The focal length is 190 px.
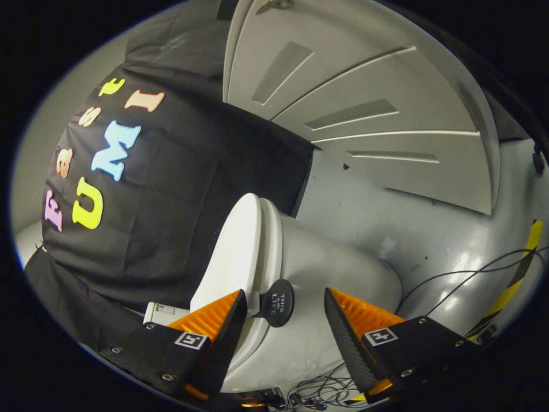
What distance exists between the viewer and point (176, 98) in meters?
0.85

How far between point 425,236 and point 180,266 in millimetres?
1147

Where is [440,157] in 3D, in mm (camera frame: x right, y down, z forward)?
(211, -76, 163)

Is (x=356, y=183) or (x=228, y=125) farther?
(x=228, y=125)

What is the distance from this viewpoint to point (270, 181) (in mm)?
1116

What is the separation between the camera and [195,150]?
0.94m

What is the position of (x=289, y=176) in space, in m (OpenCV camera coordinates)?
(0.094, -0.213, 1.165)

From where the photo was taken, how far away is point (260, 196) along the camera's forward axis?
1100 millimetres

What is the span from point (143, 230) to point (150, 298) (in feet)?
1.67

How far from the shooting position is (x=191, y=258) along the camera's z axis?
0.96m

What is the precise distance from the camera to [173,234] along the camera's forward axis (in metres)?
0.93

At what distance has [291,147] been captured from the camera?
115.3cm

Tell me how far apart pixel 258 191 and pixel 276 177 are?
154 millimetres

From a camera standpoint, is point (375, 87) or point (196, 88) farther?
point (196, 88)

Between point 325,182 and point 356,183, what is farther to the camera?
point 325,182

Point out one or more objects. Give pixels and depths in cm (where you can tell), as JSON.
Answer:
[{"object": "small white box", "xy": [164, 313], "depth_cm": 40.3}, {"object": "grey floor", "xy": [425, 229], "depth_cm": 37.6}, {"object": "yellow-black tape strip", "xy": [516, 280]}, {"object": "panelled white door", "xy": [368, 114]}, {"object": "toilet lid", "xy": [233, 252]}]

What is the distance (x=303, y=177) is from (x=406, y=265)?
0.92 meters

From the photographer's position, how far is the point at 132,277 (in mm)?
818
